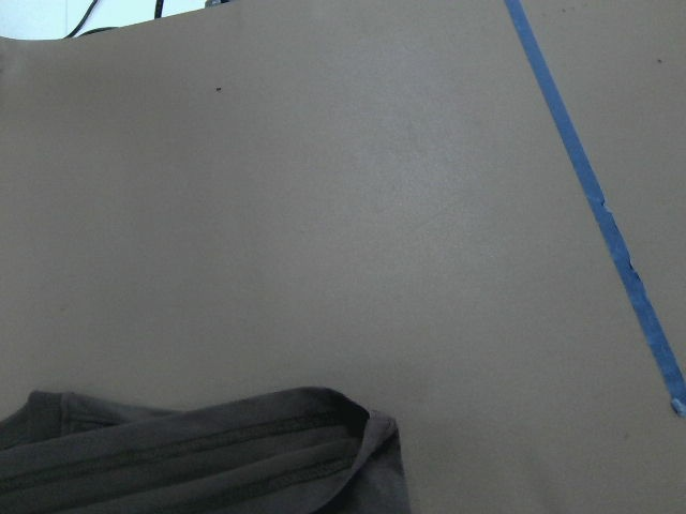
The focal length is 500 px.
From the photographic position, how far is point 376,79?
34.0 centimetres

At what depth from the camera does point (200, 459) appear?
0.855 ft

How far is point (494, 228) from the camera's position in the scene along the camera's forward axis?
294 mm

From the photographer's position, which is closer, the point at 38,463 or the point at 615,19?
the point at 38,463

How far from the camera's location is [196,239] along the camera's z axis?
308mm

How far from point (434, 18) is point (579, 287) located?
0.21m

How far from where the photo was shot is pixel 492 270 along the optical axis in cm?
28.5

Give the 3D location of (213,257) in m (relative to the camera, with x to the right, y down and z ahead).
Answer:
(-0.080, 0.001, 0.303)

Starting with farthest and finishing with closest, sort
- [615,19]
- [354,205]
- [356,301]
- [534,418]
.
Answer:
[615,19] → [354,205] → [356,301] → [534,418]

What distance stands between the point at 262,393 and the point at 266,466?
3.7 centimetres

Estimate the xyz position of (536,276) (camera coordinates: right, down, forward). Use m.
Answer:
(0.109, 0.012, 0.282)

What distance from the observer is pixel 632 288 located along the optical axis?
0.28m

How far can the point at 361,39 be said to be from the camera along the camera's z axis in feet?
1.16

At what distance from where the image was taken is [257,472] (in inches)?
10.06

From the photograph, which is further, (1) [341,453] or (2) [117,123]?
(2) [117,123]

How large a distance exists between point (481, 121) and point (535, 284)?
4.43 inches

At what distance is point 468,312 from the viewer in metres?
0.28

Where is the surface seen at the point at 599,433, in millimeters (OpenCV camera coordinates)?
(129, 90, 251)

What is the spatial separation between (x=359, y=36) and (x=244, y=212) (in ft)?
0.51

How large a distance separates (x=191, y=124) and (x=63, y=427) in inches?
7.99

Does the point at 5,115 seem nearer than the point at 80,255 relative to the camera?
No

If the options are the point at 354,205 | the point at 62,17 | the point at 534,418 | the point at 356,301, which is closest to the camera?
the point at 534,418
